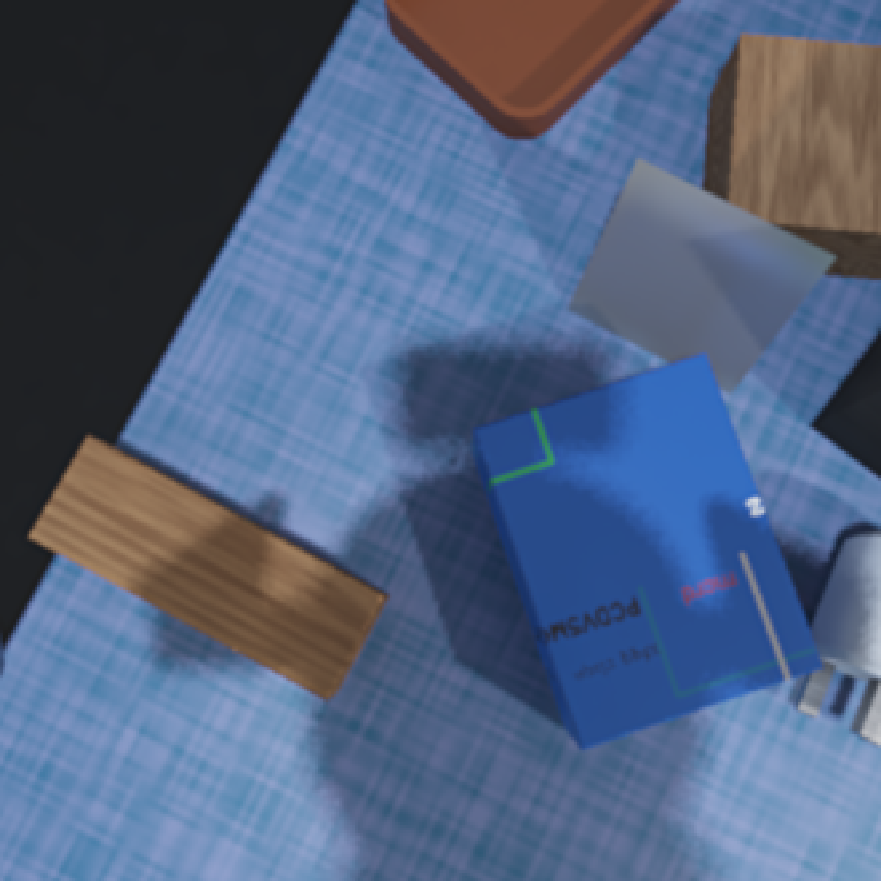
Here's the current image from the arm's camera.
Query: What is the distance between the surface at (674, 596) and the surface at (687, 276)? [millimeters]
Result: 102
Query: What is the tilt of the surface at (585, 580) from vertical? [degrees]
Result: 90
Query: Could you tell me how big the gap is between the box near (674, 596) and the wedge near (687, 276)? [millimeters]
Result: 6
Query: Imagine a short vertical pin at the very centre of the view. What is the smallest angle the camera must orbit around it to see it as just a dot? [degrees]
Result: 10
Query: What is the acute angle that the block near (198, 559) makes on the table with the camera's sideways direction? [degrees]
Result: 28
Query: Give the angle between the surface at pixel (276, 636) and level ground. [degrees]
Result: 0
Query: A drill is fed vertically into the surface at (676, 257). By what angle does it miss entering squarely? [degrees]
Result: 60
